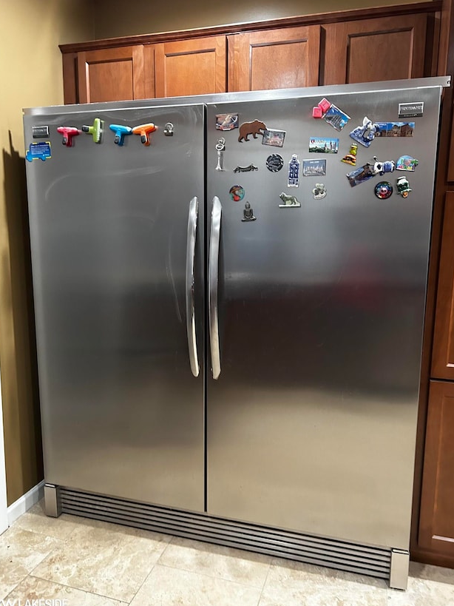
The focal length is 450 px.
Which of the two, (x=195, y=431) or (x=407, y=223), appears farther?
(x=195, y=431)

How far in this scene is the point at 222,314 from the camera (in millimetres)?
1682

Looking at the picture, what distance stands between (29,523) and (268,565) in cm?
108

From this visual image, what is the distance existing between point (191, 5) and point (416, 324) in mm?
1954

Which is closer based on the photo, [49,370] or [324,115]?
[324,115]

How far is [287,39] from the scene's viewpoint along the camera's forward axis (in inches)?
76.0

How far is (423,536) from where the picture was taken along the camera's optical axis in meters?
1.74

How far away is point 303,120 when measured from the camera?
1531mm

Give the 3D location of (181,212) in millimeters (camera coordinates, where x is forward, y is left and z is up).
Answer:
(1679, 169, 334)

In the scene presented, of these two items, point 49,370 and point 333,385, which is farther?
point 49,370

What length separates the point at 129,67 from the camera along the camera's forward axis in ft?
7.02

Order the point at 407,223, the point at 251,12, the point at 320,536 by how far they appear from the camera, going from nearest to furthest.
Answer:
the point at 407,223
the point at 320,536
the point at 251,12

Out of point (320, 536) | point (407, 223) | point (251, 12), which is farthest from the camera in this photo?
point (251, 12)

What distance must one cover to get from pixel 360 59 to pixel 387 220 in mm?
815

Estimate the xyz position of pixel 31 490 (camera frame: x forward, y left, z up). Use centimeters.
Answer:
(215, 93, -89)

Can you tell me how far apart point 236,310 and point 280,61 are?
3.70 feet

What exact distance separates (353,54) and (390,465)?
5.35ft

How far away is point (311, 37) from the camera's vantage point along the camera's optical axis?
6.24 ft

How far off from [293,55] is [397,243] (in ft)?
3.29

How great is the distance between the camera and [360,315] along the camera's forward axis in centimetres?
158

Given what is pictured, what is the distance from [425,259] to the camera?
4.93 ft

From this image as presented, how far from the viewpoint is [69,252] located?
1.84 meters

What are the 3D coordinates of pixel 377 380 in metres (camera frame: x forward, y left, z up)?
(1.60, -0.53, -0.27)
